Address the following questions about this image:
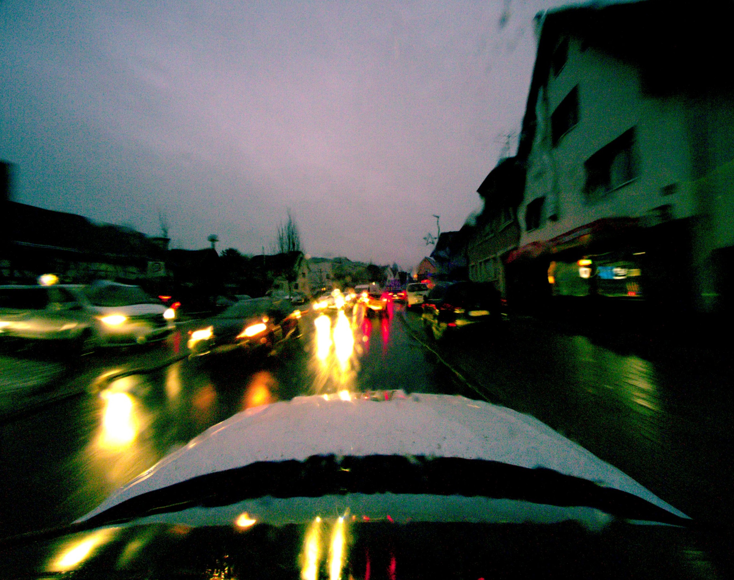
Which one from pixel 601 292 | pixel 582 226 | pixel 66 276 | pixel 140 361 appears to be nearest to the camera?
pixel 140 361

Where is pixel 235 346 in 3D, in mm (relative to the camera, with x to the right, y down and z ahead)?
(-3164, 1327, 6341)

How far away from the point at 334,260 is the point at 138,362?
66356 mm

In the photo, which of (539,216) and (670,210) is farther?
(539,216)

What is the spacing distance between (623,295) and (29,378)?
13950 millimetres

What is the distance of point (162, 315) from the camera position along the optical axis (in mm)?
8221

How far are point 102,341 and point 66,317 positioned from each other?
1.42m

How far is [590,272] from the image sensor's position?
8826 millimetres

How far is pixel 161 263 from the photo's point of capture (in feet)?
53.3

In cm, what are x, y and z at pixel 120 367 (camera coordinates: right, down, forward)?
(-574, 178, 627)

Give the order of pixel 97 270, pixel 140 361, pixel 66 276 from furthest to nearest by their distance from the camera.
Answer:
pixel 97 270
pixel 66 276
pixel 140 361

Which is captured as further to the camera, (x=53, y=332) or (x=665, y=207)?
(x=53, y=332)

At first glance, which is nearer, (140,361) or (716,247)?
(716,247)

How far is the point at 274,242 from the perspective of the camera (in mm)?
21445

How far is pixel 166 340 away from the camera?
8.06 m

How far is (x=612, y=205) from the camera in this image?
7.68 metres

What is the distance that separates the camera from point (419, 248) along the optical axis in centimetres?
3514

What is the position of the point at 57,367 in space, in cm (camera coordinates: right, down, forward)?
(-733, 182, 639)

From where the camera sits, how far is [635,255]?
710 cm

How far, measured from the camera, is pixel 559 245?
362 inches

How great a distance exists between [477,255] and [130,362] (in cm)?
2193

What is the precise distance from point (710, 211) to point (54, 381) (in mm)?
13506

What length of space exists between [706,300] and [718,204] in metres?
1.94
